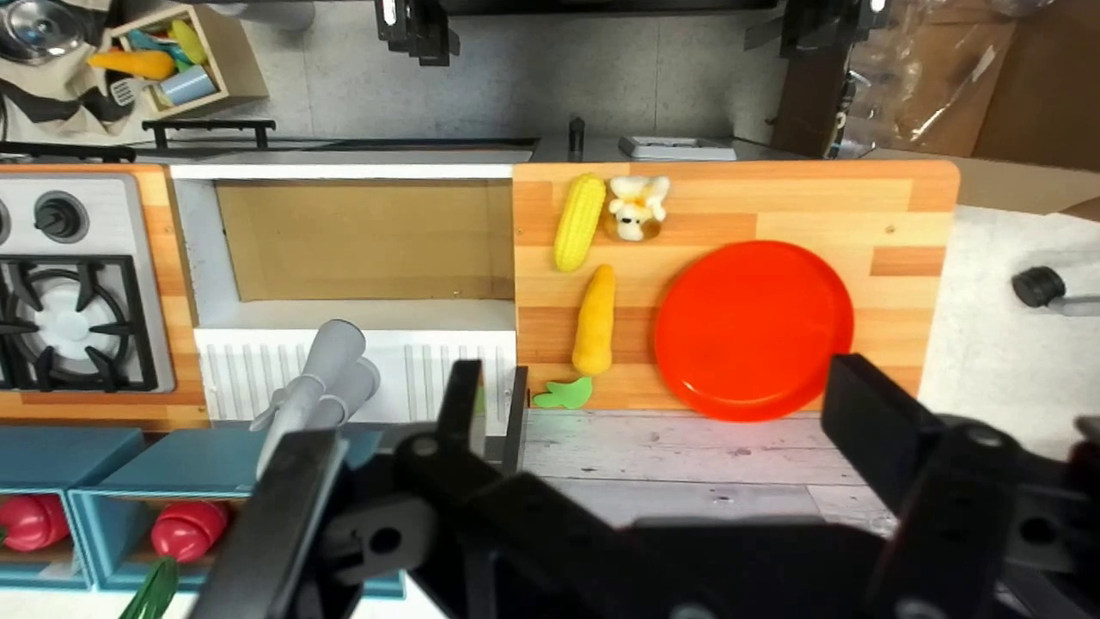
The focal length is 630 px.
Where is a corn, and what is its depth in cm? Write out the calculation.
Location: (581, 223)
Opposite edges: (562, 271), (594, 174)
Size in pixels = sqrt((594 - 562)**2 + (271 - 174)**2) = 102 px
Actual size ~ 9.0 cm
Distance = focal length * actual size / size in pixels = 630 * 9.0 / 102 = 55.6 cm
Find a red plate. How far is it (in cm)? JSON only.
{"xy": [755, 332], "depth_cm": 60.8}
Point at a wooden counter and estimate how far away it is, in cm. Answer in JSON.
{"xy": [894, 207], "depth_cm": 56.9}
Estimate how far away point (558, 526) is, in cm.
8.8
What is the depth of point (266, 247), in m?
0.687
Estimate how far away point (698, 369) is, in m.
0.624
